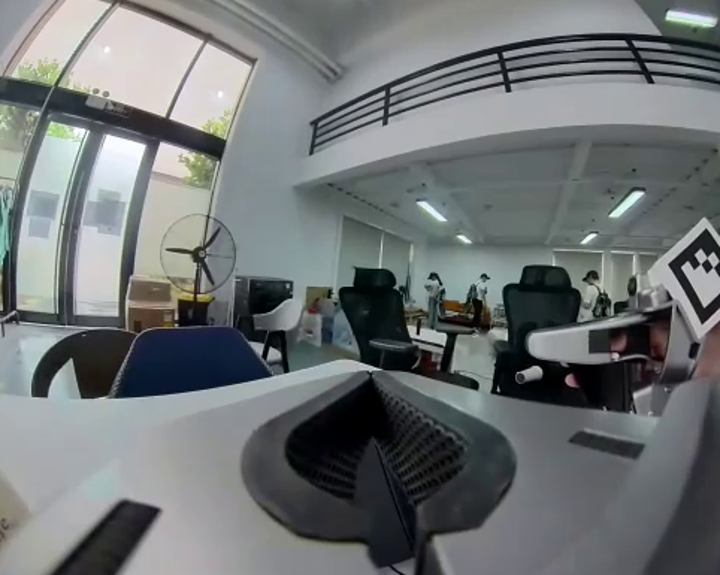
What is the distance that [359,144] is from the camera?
246.4 centimetres

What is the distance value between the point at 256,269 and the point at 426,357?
8.403 ft

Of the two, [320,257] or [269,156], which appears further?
[320,257]

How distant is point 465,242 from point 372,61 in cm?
438.7

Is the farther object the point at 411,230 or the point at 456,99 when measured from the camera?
the point at 411,230

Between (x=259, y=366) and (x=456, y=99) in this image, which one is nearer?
(x=259, y=366)

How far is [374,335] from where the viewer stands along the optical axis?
131.3 cm

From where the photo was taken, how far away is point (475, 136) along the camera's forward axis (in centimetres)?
160.2

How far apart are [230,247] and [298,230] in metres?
1.513

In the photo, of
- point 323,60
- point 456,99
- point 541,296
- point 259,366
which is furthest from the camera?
point 323,60

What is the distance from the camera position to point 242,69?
97.85 inches

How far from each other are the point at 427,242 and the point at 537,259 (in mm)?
2737

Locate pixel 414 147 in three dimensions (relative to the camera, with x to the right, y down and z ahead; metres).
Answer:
(0.553, -1.430, 1.992)

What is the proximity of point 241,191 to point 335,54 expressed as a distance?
10.382 ft

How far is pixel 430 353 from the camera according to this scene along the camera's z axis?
7.849ft

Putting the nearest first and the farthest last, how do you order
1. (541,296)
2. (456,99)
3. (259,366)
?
(259,366) → (541,296) → (456,99)

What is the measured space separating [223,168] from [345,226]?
2487 mm

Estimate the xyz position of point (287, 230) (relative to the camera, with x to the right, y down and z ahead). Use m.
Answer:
(-1.161, -0.889, 3.427)

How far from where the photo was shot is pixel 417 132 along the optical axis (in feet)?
6.438

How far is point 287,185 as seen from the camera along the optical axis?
3.305 m

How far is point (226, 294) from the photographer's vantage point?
270.1cm

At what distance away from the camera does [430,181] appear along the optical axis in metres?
2.825

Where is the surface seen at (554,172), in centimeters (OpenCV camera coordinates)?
(252.9, -143.1, 210.1)
